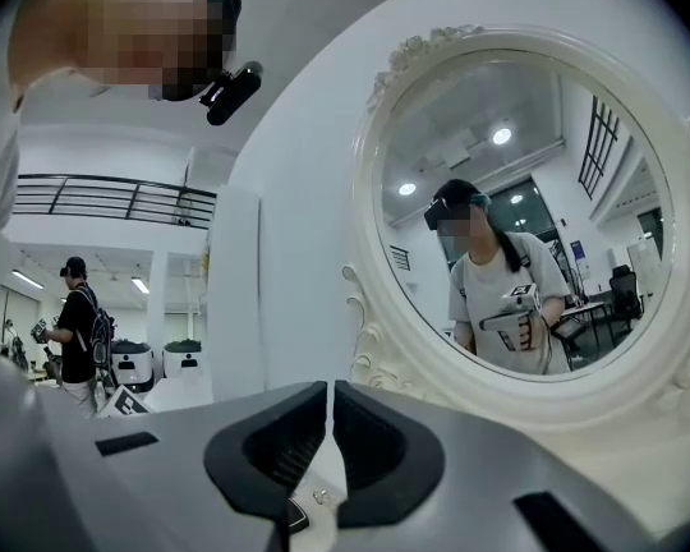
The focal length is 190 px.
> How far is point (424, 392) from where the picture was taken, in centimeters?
approx. 24.2 cm
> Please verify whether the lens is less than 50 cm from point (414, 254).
yes
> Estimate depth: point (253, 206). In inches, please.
approx. 40.6 in
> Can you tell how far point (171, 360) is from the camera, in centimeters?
approx. 135.8 cm
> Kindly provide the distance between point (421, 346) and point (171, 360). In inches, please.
approx. 86.7 in
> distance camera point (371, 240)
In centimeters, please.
approx. 35.3 cm
